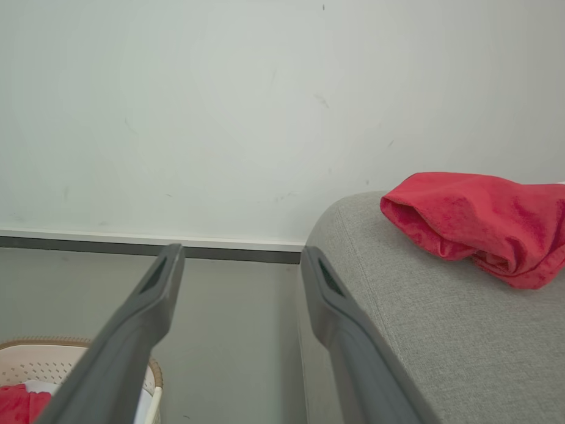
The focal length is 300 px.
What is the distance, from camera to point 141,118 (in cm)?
64.2

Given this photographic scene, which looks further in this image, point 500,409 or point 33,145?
point 33,145

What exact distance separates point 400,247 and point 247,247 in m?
0.513

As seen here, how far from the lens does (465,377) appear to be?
0.217m

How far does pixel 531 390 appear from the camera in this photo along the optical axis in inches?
8.00

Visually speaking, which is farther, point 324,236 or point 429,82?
point 429,82

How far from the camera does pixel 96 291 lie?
68.5cm

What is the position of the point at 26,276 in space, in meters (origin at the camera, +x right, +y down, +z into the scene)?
(-0.687, 0.170, 0.700)

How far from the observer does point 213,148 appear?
68.2 centimetres

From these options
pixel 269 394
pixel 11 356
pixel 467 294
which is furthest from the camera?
pixel 269 394

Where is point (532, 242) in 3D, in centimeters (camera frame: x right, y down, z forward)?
(20.2, 2.5, 25.8)

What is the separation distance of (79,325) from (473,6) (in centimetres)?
100.1

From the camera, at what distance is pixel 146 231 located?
2.568ft

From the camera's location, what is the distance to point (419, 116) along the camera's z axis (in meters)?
0.667

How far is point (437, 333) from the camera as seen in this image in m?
0.251

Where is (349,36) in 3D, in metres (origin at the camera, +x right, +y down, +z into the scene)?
(0.122, -0.326, 0.590)

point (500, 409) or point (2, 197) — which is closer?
point (500, 409)

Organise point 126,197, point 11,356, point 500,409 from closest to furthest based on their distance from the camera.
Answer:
1. point 500,409
2. point 11,356
3. point 126,197

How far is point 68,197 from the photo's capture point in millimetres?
725

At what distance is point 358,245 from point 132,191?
1.952ft

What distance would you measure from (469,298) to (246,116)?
530 mm

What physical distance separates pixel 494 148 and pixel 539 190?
0.501 metres

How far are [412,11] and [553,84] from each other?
1.075 feet
